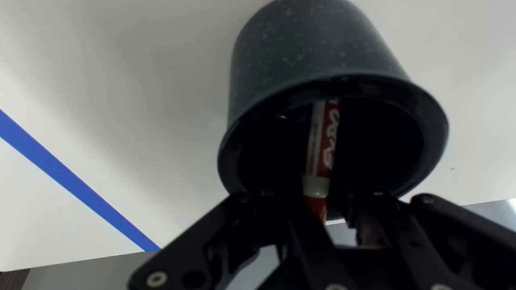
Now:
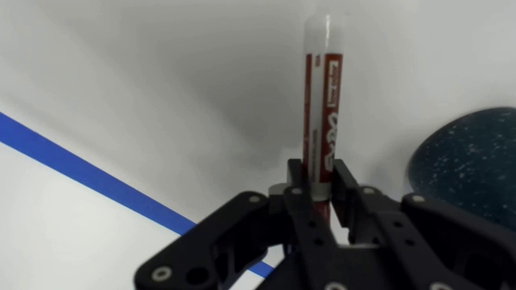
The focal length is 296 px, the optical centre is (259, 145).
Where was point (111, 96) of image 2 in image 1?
out of view
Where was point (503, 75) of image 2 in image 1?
out of view
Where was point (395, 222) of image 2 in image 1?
on the gripper
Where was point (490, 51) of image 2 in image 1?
out of view
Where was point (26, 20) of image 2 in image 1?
out of view
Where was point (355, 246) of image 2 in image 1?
on the gripper
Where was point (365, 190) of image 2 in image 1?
on the gripper
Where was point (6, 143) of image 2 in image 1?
out of view
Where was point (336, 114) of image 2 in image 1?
moved
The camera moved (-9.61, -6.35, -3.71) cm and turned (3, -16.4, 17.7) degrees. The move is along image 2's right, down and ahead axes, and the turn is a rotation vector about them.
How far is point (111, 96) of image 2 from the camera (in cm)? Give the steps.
Match in image 1: out of view, so can't triangulate
Depth by eye ≈ 16.6 cm
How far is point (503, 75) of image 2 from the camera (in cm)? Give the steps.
Match in image 1: out of view, so can't triangulate
Depth by eye ≈ 17.2 cm
